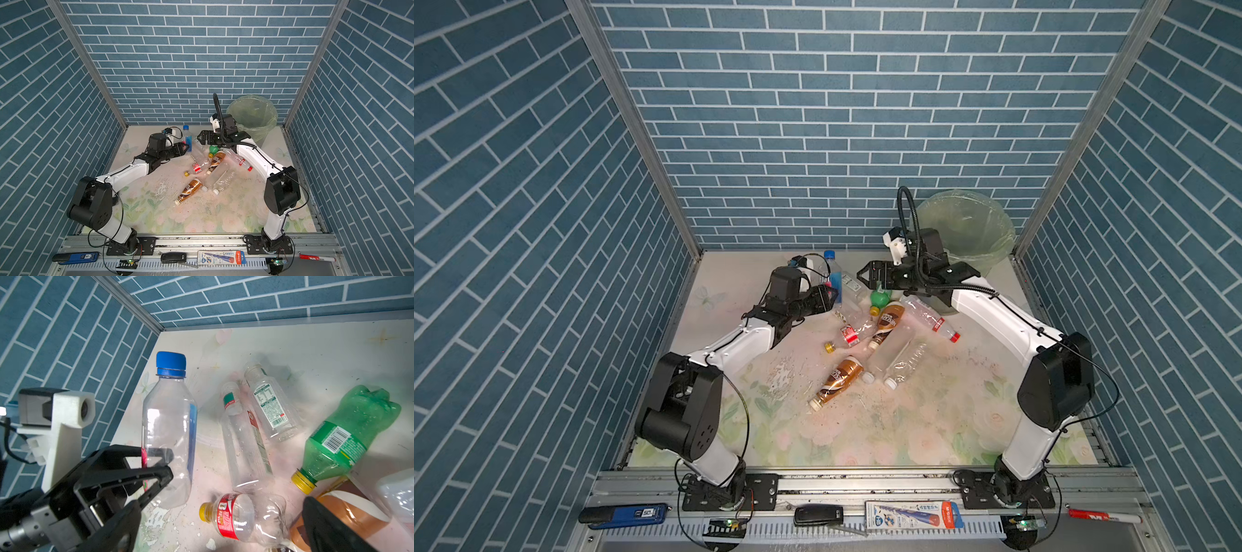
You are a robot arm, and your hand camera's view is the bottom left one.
> How much does the wrist need to advance for the fingertips to be even with the green bottle at 348,437 in inches?
4.3 inches
> The green bottle at 348,437, left of the hand or right of it?
right
